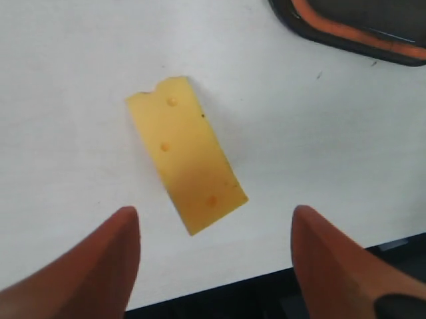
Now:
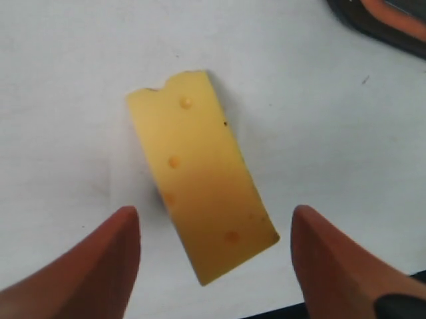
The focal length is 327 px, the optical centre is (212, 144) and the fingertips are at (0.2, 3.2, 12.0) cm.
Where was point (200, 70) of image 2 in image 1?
[182, 76]
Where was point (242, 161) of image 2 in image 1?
[217, 143]
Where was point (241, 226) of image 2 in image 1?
[219, 191]
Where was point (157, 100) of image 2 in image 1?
[149, 101]
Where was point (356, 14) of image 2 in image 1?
[300, 26]
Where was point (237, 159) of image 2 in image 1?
[213, 142]
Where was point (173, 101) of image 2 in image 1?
[162, 101]
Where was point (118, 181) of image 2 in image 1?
[123, 165]
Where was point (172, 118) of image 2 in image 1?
[160, 113]
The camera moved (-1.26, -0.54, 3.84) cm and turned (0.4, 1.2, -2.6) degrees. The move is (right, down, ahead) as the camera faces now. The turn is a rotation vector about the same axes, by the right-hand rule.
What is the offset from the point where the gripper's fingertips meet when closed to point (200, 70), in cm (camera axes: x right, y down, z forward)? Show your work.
Match in image 1: (182, 76)
Lens distortion: small
Corrected for the turn = (182, 76) rotated by (-0.4, -1.2, 2.6) degrees = (178, 77)
Shift in x = 178 - 200 = -22 px
Pixels from centre = 178 - 212 = -34 px
Depth = (focal length * move right - pixels from centre * move ahead) / shift = (327 * (-1.26) - (-34) * 3.84) / (-22) = (-412.02 - (-130.56)) / (-22) = -281.46 / (-22) = 12.8 cm
Right of the camera = (x - centre x) * depth / focal length = (200 - 212) * 12.8 / 327 = -0.5 cm
Down from the camera = (y - centre y) * depth / focal length = (70 - 144) * 12.8 / 327 = -2.9 cm
Offset = (right, down, depth) - fingertips = (-0.5, -2.9, 12.8) - (0.2, 3.2, 12.0) = (-0.7, -6.1, 0.8) cm
Between the fingers? no
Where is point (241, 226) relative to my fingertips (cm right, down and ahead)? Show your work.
Match in image 1: (219, 191)
Lens distortion: small
Corrected for the turn = (219, 191) rotated by (-0.4, -1.2, 2.6) degrees = (210, 193)
Shift in y = 193 - 226 = -33 px
Pixels from centre = 193 - 144 = 49 px
Depth = (focal length * move down - pixels from centre * move ahead) / shift = (327 * (-0.54) - 49 * 3.84) / (-33) = (-176.58 - 188.16) / (-33) = -364.74 / (-33) = 11.1 cm
Right of the camera = (x - centre x) * depth / focal length = (241 - 212) * 11.1 / 327 = 1.0 cm
Down from the camera = (y - centre y) * depth / focal length = (226 - 144) * 11.1 / 327 = 2.8 cm
Offset = (right, down, depth) - fingertips = (1.0, 2.8, 11.1) - (0.2, 3.2, 12.0) = (0.8, -0.4, -0.9) cm
Between the fingers? yes
